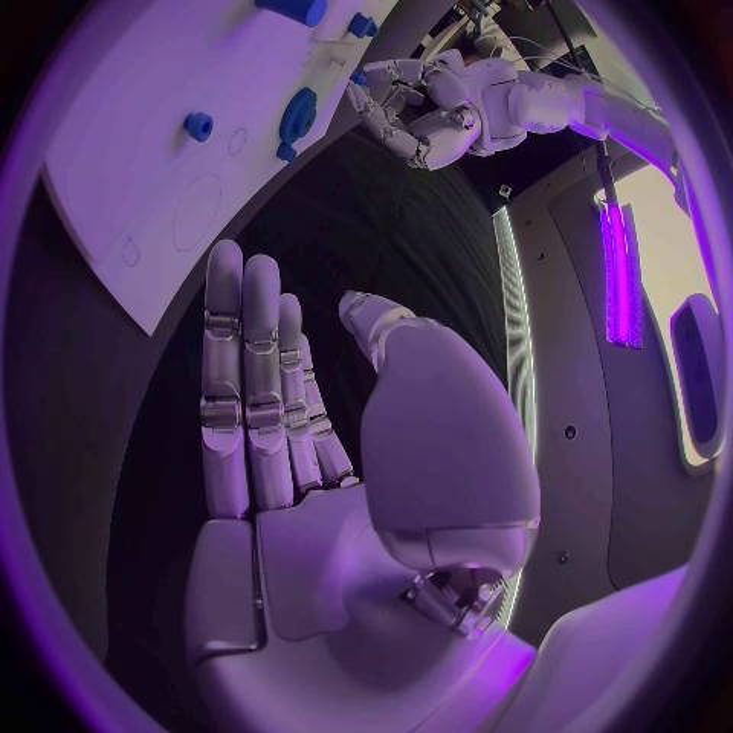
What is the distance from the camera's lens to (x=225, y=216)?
180 millimetres

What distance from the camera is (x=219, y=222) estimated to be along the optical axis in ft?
0.57

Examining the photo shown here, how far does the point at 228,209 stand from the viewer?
18.0cm

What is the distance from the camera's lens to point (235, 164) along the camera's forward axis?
0.15m

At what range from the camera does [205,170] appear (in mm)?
114

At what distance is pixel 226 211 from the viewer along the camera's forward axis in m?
0.18

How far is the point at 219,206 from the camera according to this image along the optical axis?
161mm

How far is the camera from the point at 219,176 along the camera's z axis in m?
0.14
